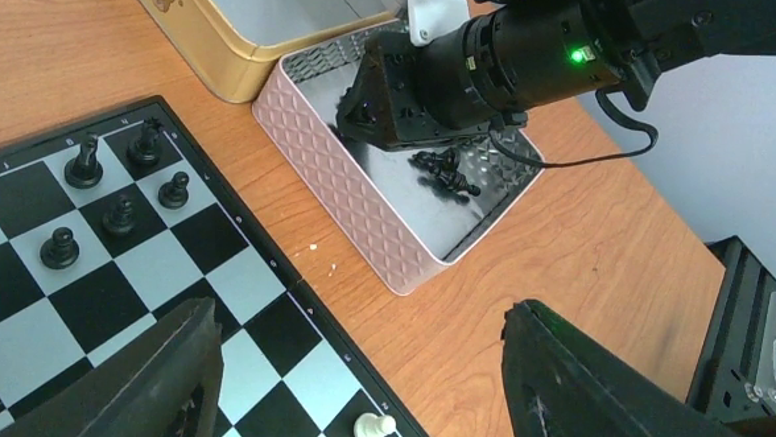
To line the gripper up with the pawn located at column 370, row 427, it should move 0.2 inches to the right and 6.4 inches down.
The range from the camera to the pawn located at column 370, row 427 is 10.0 inches.
